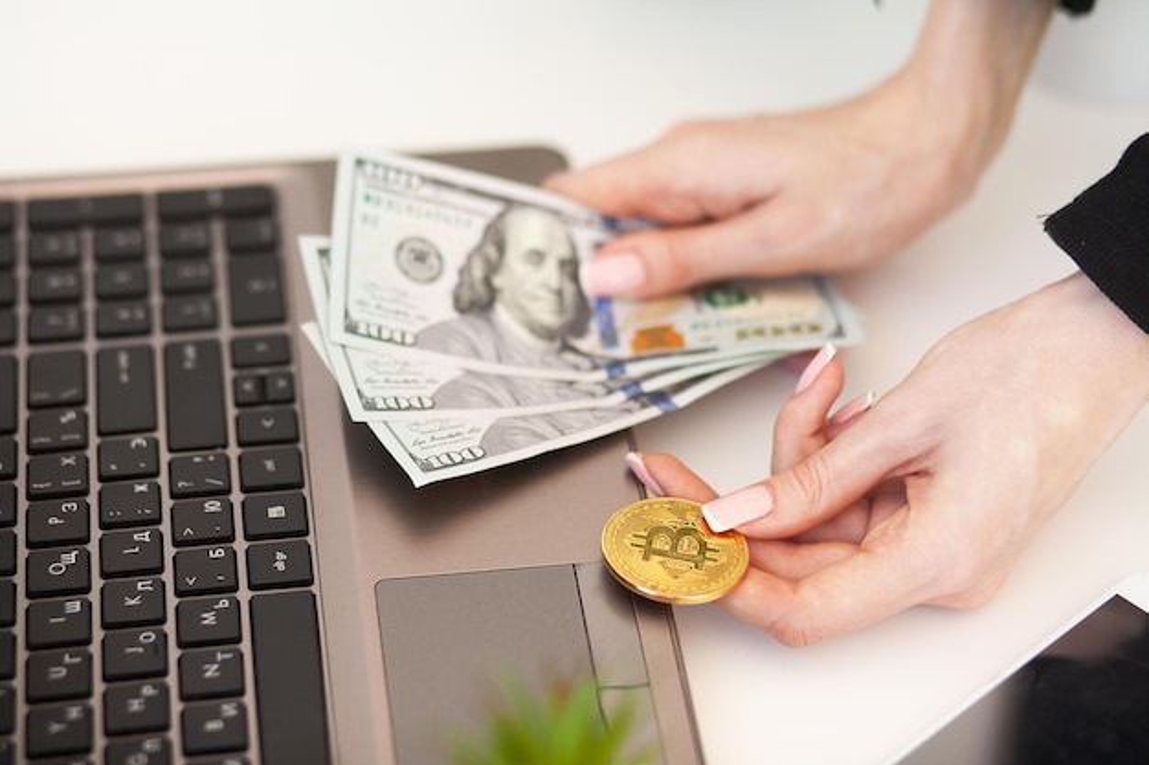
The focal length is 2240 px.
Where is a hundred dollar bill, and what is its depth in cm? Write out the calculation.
Position in the image: (527, 283)
Edges: (333, 243), (850, 342)
Size in pixels = √((850 - 333)² + (342 - 243)²) = 526 px
Physical size ≈ 14.8 cm
Depth = focal length × physical size / size in pixels = 2240 × 14.8 / 526 = 63.0 cm
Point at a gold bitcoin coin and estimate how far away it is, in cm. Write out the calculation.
Position in the image: (672, 553)
Edges: (602, 531), (744, 573)
Size in pixels = √((744 - 602)² + (573 - 531)²) = 148 px
Physical size ≈ 3.6 cm
Depth = focal length × physical size / size in pixels = 2240 × 3.6 / 148 = 54.5 cm
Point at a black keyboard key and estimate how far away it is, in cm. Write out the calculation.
Position in the image: (85, 211)
Edges: (28, 215), (142, 206)
Size in pixels = √((142 - 28)² + (215 - 206)²) = 114 px
Physical size ≈ 3.2 cm
Depth = focal length × physical size / size in pixels = 2240 × 3.2 / 114 = 62.9 cm
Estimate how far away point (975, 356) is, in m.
0.565
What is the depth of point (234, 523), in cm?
55.6
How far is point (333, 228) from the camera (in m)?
0.629
